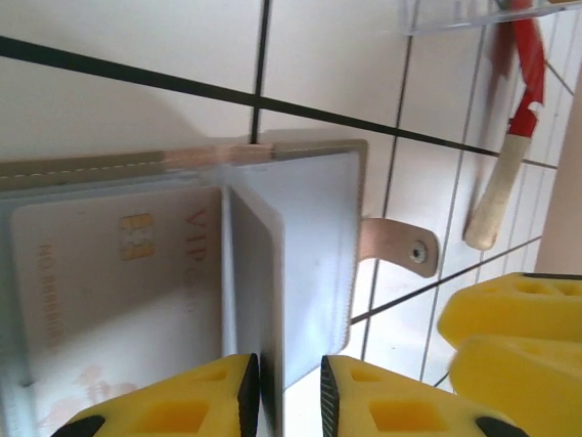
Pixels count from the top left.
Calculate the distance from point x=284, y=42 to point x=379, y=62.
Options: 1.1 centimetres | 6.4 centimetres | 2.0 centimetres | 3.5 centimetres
6.4 centimetres
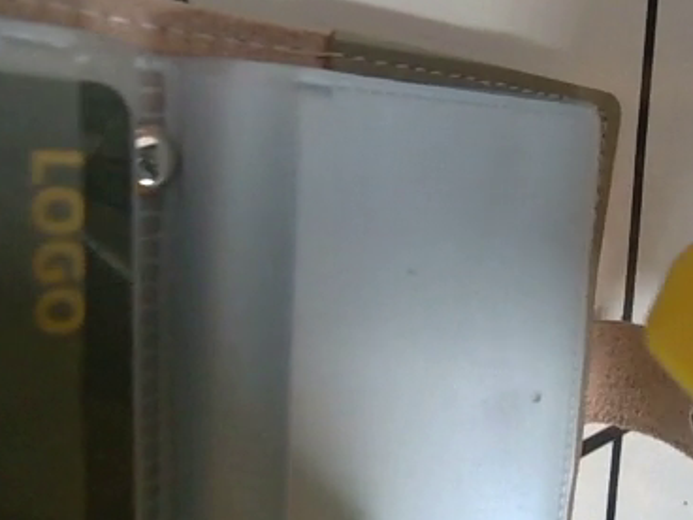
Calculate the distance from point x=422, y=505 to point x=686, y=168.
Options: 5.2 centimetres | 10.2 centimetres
10.2 centimetres
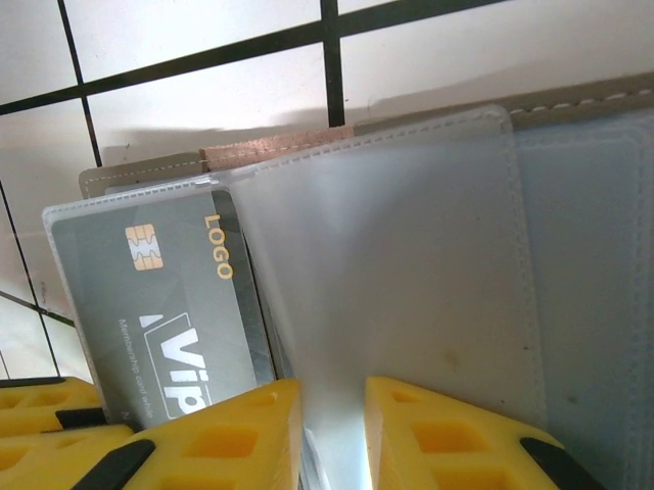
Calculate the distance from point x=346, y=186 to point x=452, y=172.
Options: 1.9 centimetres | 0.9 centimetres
1.9 centimetres
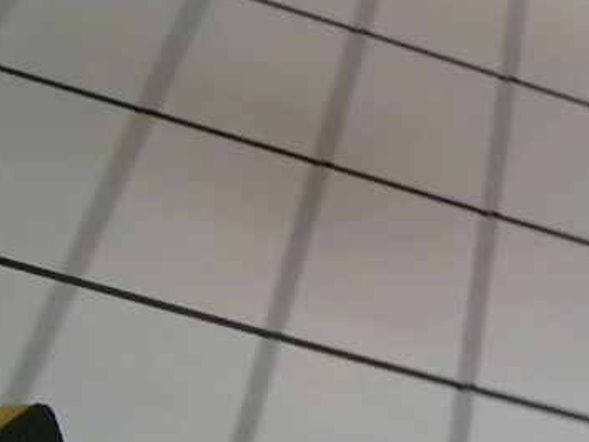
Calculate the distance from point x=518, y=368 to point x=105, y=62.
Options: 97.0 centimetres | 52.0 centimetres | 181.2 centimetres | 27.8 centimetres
27.8 centimetres
